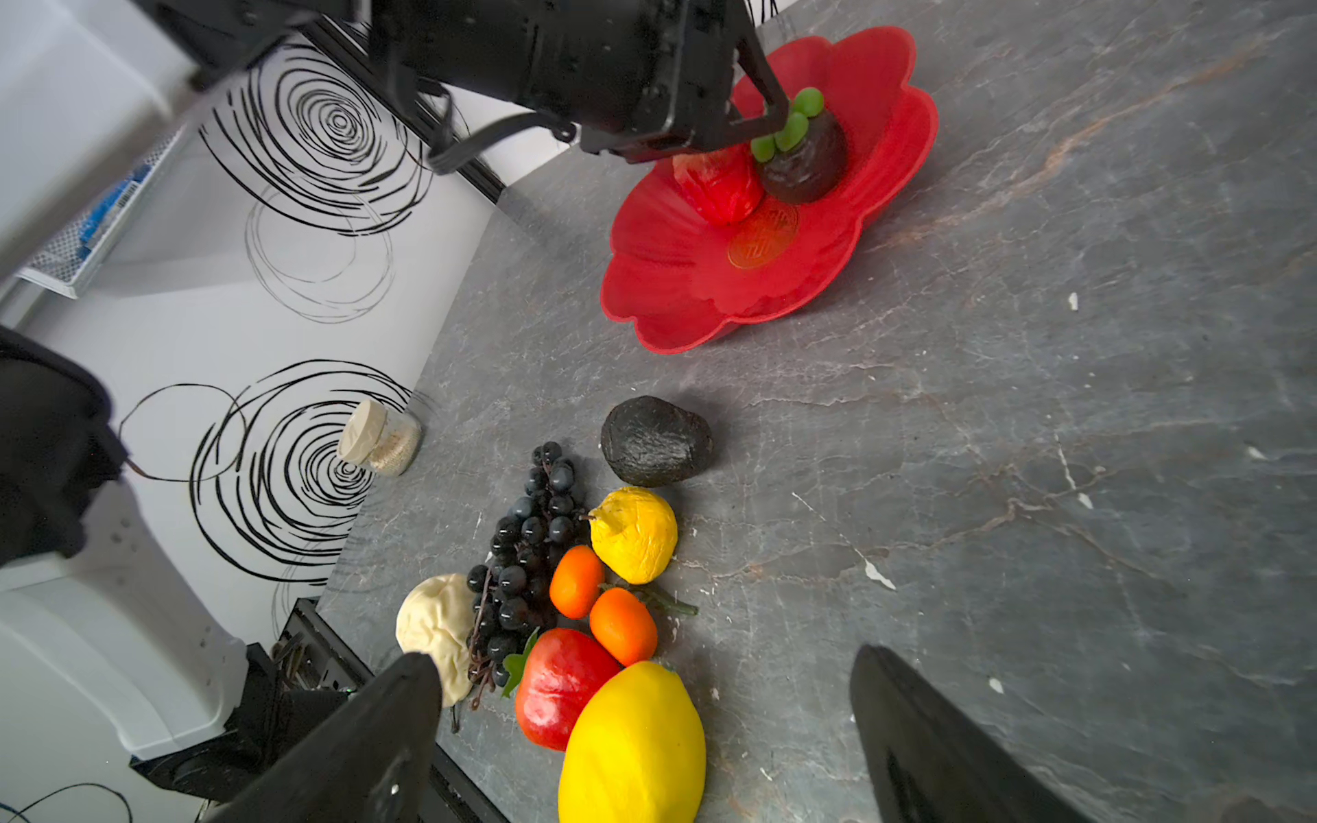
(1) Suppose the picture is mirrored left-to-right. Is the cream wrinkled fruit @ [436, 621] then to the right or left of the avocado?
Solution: right
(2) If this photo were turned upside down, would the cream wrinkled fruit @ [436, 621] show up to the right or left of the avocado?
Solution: right
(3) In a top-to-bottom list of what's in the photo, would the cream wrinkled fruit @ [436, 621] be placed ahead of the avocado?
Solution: no
